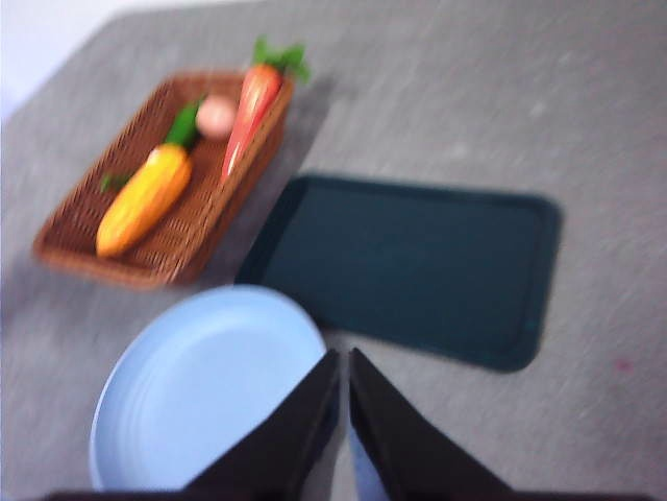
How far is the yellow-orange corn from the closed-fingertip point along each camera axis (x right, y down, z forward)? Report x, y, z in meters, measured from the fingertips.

-0.208, -0.082, 0.368

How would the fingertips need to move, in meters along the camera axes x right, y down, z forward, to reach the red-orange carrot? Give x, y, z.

-0.103, -0.170, 0.376

